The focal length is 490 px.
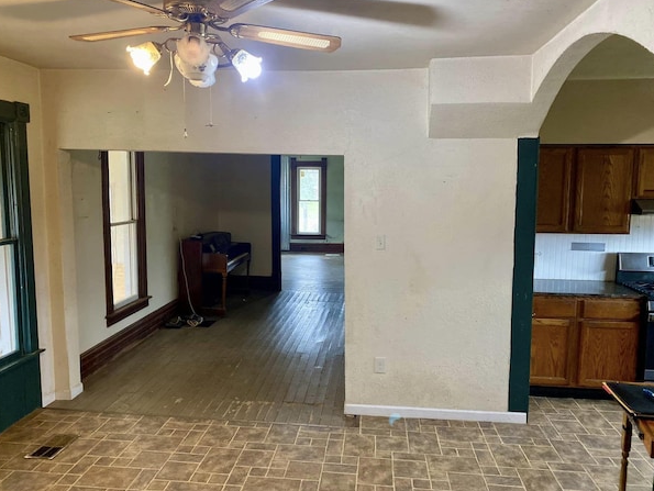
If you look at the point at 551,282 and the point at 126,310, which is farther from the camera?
the point at 126,310

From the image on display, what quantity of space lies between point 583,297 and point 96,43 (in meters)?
3.70

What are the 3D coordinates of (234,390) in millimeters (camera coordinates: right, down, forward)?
(-756, 1187, 4009)

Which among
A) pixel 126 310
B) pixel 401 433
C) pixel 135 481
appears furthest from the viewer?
pixel 126 310

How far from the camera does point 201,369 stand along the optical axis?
446 centimetres

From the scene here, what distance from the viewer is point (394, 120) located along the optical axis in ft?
11.1

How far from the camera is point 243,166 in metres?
7.75

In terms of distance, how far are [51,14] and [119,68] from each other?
111 centimetres

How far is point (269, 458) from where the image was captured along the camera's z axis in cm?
301

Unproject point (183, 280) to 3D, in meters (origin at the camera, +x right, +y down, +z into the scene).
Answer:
(-1.82, 0.45, 6.20)

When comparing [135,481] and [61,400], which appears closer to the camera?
[135,481]

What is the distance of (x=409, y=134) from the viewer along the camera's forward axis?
3389mm

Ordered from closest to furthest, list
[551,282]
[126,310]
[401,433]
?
[401,433] < [551,282] < [126,310]

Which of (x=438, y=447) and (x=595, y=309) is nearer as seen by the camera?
(x=438, y=447)

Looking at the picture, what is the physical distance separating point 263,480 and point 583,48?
9.25ft

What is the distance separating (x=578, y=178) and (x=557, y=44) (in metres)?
1.67

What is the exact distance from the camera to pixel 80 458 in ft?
9.74

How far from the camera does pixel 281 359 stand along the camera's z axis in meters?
4.74

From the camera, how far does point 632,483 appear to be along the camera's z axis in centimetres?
281

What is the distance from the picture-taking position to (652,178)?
154 inches

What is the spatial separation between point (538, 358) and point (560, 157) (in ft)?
5.24

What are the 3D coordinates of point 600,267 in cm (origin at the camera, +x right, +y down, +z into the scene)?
(235, 19, 427)

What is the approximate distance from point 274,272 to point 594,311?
16.6 feet
